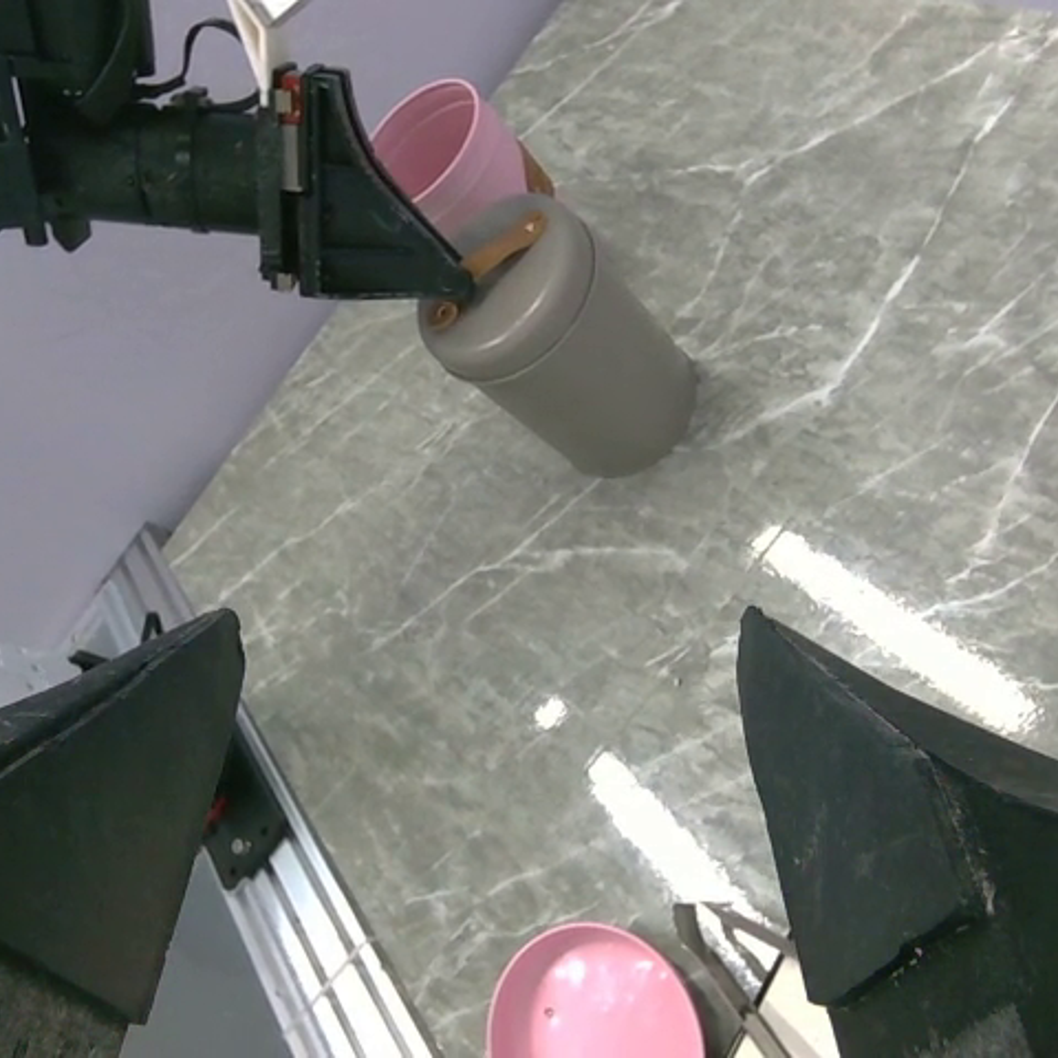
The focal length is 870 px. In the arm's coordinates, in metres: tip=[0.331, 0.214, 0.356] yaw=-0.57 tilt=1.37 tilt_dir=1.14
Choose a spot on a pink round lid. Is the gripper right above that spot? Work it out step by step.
Pink round lid: pixel (589, 990)
Going straight down, the gripper lands at: (916, 829)
Error right in the image ≈ -0.173 m
Error up in the image ≈ -0.071 m
Image right, in the arm's axes = (cos(yaw), sin(yaw)) = (cos(-0.57), sin(-0.57)) = (0.842, -0.540)
Image up, in the arm's axes = (-sin(yaw), cos(yaw)) = (0.540, 0.842)
Move = error right * image right + error up * image up = -0.173 * (0.842, -0.540) + (-0.071) * (0.540, 0.842) = (-0.184, 0.034) m
Target = tip + move = (0.331, 0.214) + (-0.184, 0.034) = (0.147, 0.248) m
Length of the move = sqrt((-0.184)^2 + 0.034^2) = 0.187 m
Lined up (within 0.02 m)? 0.187 >= 0.02, so no
